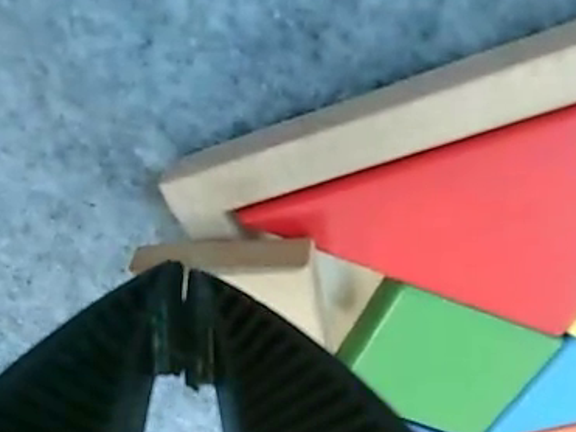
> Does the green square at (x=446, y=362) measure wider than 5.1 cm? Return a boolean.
False
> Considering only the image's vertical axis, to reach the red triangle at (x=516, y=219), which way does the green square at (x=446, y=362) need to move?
Up
